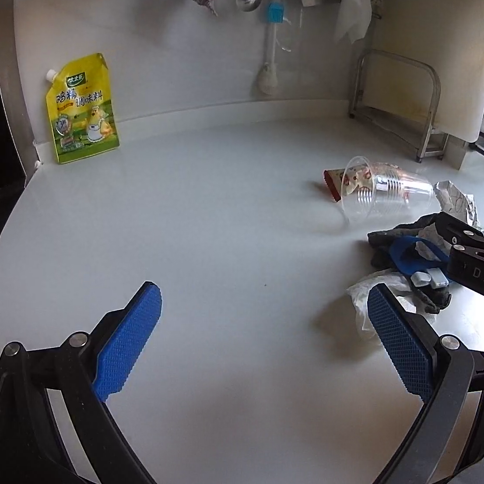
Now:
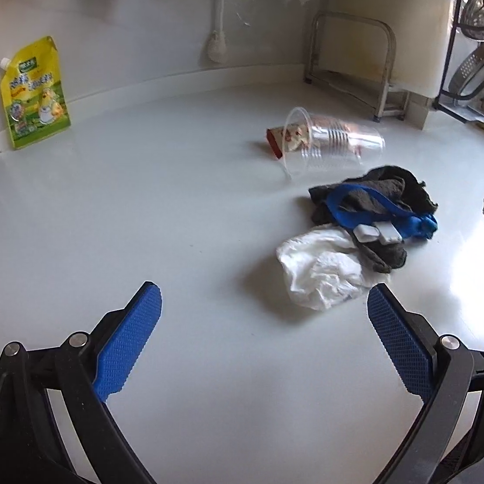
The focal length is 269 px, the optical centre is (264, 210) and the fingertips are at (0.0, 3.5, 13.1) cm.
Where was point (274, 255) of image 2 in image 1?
[347, 299]
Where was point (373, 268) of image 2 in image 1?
[424, 309]
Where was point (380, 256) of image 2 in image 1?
[431, 299]
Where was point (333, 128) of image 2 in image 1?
[388, 176]
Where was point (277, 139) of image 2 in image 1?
[336, 182]
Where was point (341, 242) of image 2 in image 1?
[400, 287]
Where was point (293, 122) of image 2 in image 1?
[351, 167]
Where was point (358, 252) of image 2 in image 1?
[413, 295]
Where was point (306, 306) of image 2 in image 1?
[373, 342]
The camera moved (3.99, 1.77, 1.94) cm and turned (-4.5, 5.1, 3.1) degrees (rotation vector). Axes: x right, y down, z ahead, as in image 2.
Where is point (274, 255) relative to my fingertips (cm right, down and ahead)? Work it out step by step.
Match in image 1: (347, 299)
Lens distortion: too large to triangulate
Estimated depth ≈ 19.8 cm
Right of the camera = (x − centre x) × depth ÷ focal length = (274 − 264) × 19.8 ÷ 269 = 0.7 cm
Down from the camera = (y − centre y) × depth ÷ focal length = (255 − 210) × 19.8 ÷ 269 = 3.3 cm
Offset = (right, down, depth) − fingertips = (0.7, 3.3, 19.8) − (0.0, 3.5, 13.1) = (0.7, -0.2, 6.7) cm
Between the fingers? no
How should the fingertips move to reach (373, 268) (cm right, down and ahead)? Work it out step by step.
Match in image 1: (424, 309)
Lens distortion: too large to triangulate
Estimated depth ≈ 17.2 cm
Right of the camera ≈ 7.5 cm
Down from the camera ≈ 4.0 cm
Offset = (right, down, depth) − fingertips = (7.5, 4.0, 17.2) − (0.0, 3.5, 13.1) = (7.5, 0.5, 4.1) cm
Between the fingers? no
